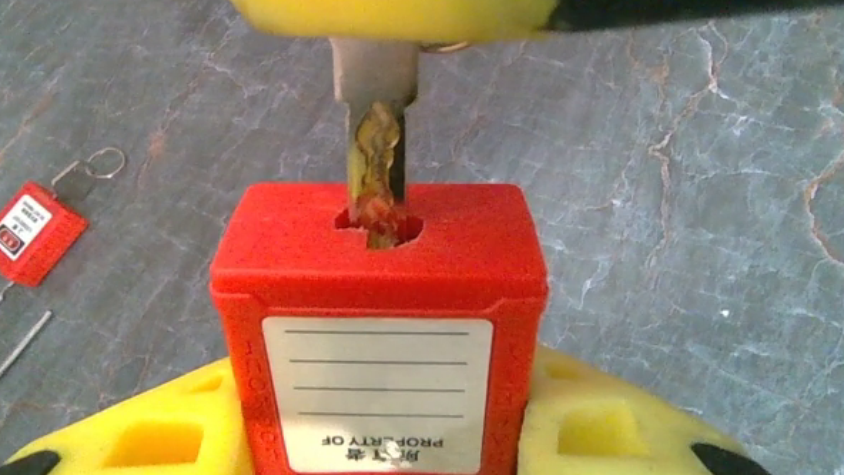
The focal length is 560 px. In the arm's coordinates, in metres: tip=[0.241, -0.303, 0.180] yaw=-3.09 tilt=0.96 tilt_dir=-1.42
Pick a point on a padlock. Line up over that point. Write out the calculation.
Padlock: at (378, 330)
Spot straight below the gripper: (389, 381)
Gap right in the image ≈ 0.004 m
Gap up in the image ≈ 0.001 m
Image right, in the arm's axes = (cos(yaw), sin(yaw)) = (cos(-3.09), sin(-3.09)) = (-0.999, -0.052)
Image up, in the arm's axes = (-sin(yaw), cos(yaw)) = (0.052, -0.999)
Move = gap right × image right + gap up × image up = 0.004 × (-0.999, -0.052) + 0.001 × (0.052, -0.999) = (-0.004, -0.001) m
Goal = tip + move = (0.241, -0.303) + (-0.004, -0.001) = (0.237, -0.304) m
Length of the move = √((-0.004)² + (-0.001)²) = 0.004 m
Lined up before the move (within 0.02 m)? 0.004 < 0.02, so yes
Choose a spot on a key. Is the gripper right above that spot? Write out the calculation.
Key: at (378, 137)
Spot straight below the gripper: (389, 381)
Gap right in the image ≈ 0.006 m
Gap up in the image ≈ 0.021 m
Image right, in the arm's axes = (cos(yaw), sin(yaw)) = (cos(-3.09), sin(-3.09)) = (-0.999, -0.052)
Image up, in the arm's axes = (-sin(yaw), cos(yaw)) = (0.052, -0.999)
Move = gap right × image right + gap up × image up = 0.006 × (-0.999, -0.052) + 0.021 × (0.052, -0.999) = (-0.005, -0.021) m
Goal = tip + move = (0.241, -0.303) + (-0.005, -0.021) = (0.236, -0.324) m
Length of the move = √((-0.005)² + (-0.021)²) = 0.022 m
Lined up (within 0.02 m)? 0.022 ≥ 0.02, so no
